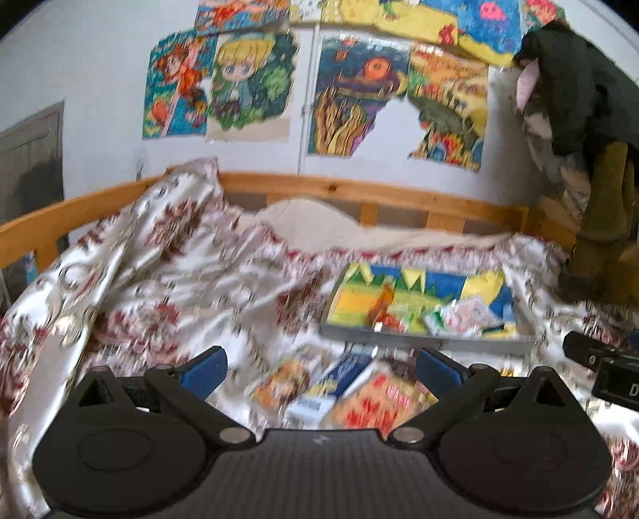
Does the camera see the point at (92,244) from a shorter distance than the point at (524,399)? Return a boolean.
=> false
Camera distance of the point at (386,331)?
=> 16.0 inches
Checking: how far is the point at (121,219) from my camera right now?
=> 16.1 inches
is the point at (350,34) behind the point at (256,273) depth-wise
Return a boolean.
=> true
